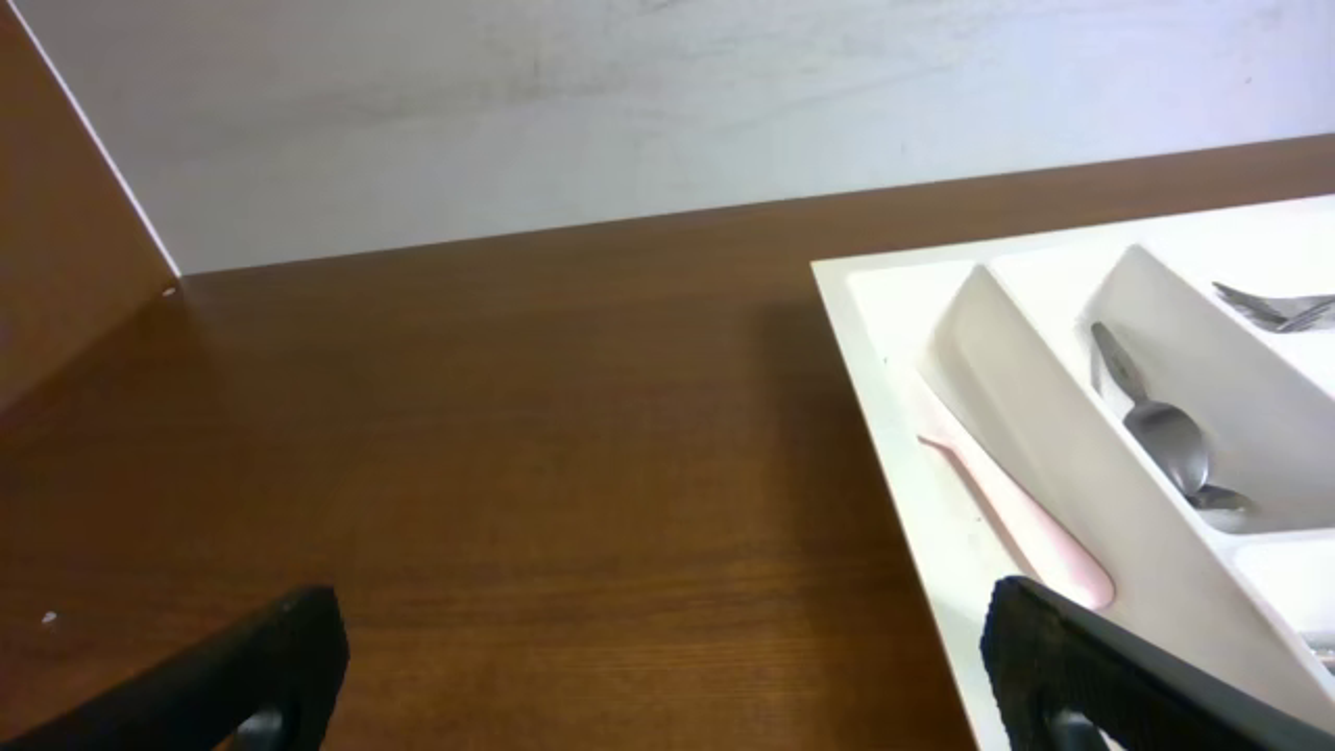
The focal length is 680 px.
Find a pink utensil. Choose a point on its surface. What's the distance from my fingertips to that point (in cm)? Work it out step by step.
Where the fingertips would meet: at (663, 616), depth ≈ 9.5 cm
Pink utensil: at (1058, 562), depth ≈ 27.0 cm
Forward = object depth − fingertip depth = 27.0 − 9.5 = 17.5 cm
Right of the fingertips ≈ 15.7 cm
Down from the fingertips ≈ 4.1 cm
Straight-line distance = √(forward² + right² + down²) = √(17.5² + 15.7² + 4.1²) = 23.9 cm
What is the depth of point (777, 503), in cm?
32.0
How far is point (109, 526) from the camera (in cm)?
37.5
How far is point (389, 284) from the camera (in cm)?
57.7
